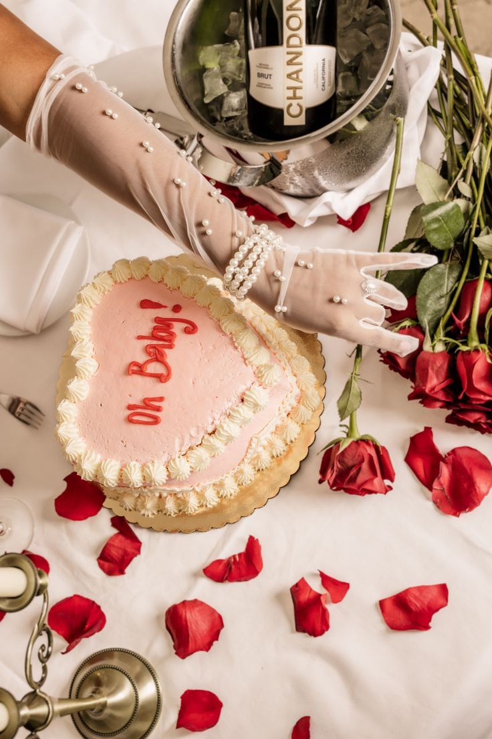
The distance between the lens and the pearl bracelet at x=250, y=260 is 909 millimetres.
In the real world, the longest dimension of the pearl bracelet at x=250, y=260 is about 69 millimetres.
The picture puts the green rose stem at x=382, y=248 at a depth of 954 millimetres.
